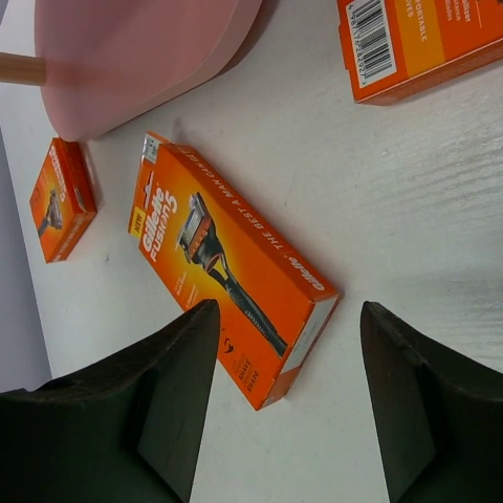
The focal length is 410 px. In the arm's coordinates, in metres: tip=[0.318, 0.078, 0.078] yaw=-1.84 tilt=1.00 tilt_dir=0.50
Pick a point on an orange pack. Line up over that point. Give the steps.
Orange pack: pixel (212, 248)
Going straight down, the gripper lands at: (398, 266)
Gap right in the image ≈ -0.122 m
Gap up in the image ≈ -0.007 m (measured in the arm's xy plane; from this camera angle, the point appears above the landing spot)
Image right, in the arm's axes = (cos(yaw), sin(yaw)) = (cos(-1.84), sin(-1.84)) = (-0.266, -0.964)
Image up, in the arm's axes = (-sin(yaw), cos(yaw)) = (0.964, -0.266)
Move = gap right * image right + gap up * image up = -0.122 * (-0.266, -0.964) + (-0.007) * (0.964, -0.266) = (0.026, 0.119) m
New position = tip + move = (0.318, 0.078) + (0.026, 0.119) = (0.344, 0.197) m
Length of the move = sqrt(0.026^2 + 0.119^2) = 0.122 m
Lined up before the move (within 0.02 m)? 0.122 >= 0.02, so no
